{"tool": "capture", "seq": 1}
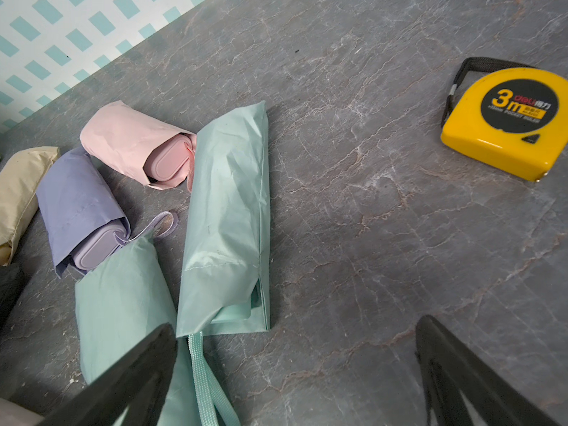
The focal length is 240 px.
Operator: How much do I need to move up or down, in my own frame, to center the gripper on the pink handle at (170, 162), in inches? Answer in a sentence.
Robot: Moving 0.6 inches up aligns it.
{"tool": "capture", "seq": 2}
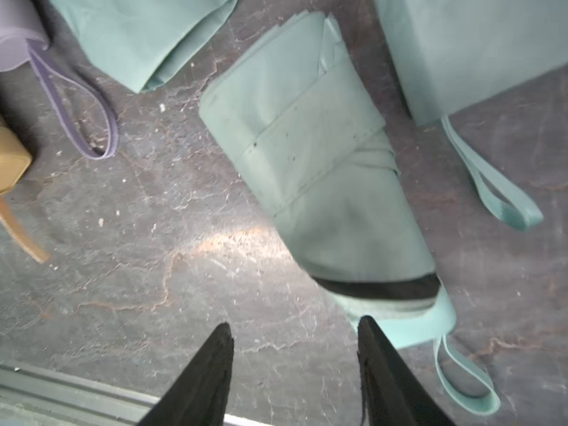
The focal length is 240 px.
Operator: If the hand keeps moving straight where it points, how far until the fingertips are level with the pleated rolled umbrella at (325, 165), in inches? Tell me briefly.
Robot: 1.5 inches forward.
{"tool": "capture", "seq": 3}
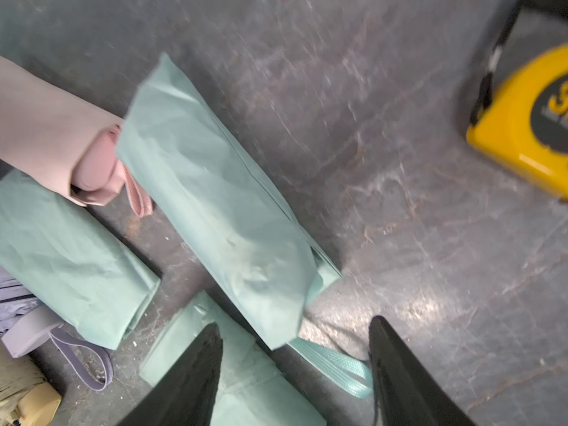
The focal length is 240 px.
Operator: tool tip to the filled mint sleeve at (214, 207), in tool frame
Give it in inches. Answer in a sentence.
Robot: Go 1.8 inches to the left, 1.0 inches up and 2.3 inches forward.
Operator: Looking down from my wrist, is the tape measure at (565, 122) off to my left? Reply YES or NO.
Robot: NO.
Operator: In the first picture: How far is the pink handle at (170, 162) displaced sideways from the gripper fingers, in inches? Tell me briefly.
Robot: For the pink handle at (170, 162): 5.1 inches to the left.
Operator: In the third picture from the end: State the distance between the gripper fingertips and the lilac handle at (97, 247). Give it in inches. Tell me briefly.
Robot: 9.7 inches from the fingertips.
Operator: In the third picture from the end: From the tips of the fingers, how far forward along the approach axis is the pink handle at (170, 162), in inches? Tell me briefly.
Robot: 7.0 inches ahead.
